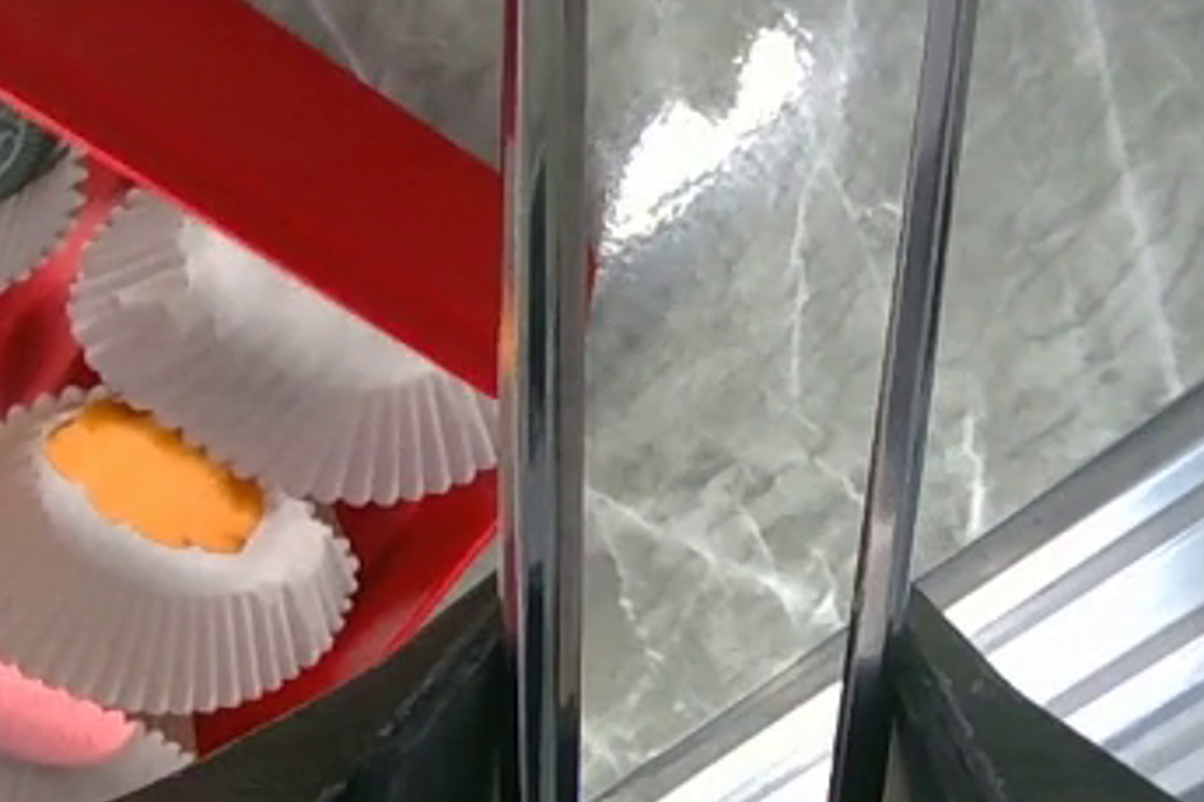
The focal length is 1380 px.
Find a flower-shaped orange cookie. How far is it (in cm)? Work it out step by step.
Position in the image: (134, 471)
Edges: (62, 425), (244, 542)
Size in the image = √((244 - 62)² + (542 - 425)²) = 216 px
Physical size ≈ 4.2 cm
Distance from the camera = focal length · physical size / size in the image = 1380 · 4.2 / 216 = 26.8 cm
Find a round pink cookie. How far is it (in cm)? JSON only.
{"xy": [19, 716], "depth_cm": 31.6}
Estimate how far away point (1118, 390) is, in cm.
28.6
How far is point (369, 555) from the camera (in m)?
0.29
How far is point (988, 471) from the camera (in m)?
0.30
